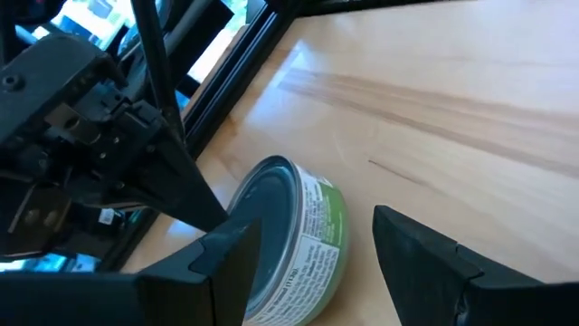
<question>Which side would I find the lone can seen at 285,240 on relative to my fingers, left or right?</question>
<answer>For the lone can seen at 285,240, it's left.</answer>
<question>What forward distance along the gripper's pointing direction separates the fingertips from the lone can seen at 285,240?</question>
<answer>6 millimeters more.</answer>
